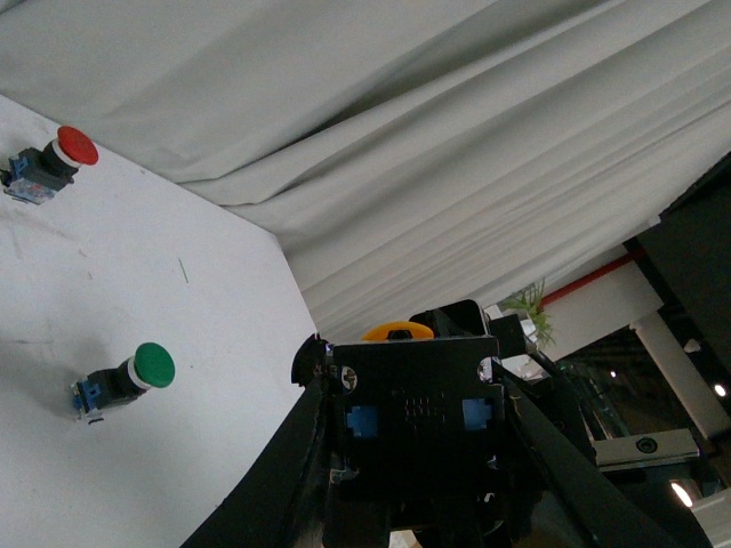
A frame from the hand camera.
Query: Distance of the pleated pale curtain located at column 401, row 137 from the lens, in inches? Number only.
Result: 30
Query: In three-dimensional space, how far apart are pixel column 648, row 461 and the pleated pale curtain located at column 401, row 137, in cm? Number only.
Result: 67
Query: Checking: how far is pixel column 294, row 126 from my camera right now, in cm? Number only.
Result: 64
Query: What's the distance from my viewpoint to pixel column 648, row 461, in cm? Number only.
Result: 16
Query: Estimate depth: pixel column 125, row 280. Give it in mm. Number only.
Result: 477
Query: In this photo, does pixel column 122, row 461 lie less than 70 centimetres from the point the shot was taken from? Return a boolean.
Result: True
